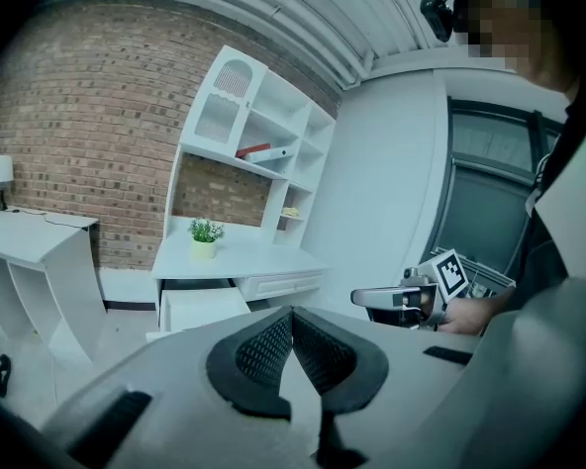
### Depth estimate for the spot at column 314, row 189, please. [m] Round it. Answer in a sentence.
In camera coordinates, the spot at column 314, row 189 has a depth of 1.20 m.

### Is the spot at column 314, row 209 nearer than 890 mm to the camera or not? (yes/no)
No

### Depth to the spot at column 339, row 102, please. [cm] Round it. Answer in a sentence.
Relative to the camera, the spot at column 339, row 102 sits at a depth of 139 cm.

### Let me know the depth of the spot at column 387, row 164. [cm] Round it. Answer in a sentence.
From the lens, the spot at column 387, row 164 is about 104 cm away.

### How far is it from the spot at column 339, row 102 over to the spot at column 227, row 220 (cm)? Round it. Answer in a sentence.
The straight-line distance between the spot at column 339, row 102 and the spot at column 227, row 220 is 183 cm.

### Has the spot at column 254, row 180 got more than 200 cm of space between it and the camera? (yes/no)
No

